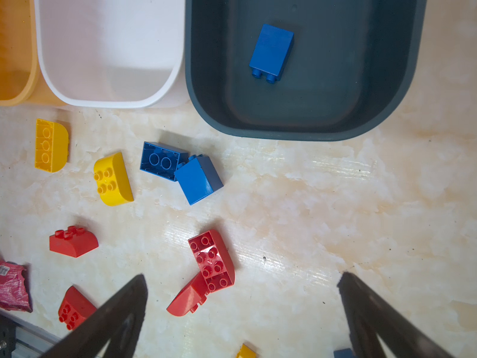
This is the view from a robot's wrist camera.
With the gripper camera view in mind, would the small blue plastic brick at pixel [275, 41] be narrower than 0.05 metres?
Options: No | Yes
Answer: Yes
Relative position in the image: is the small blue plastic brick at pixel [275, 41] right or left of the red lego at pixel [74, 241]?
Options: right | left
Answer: right
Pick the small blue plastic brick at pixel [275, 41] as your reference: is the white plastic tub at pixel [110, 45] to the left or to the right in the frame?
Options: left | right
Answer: left
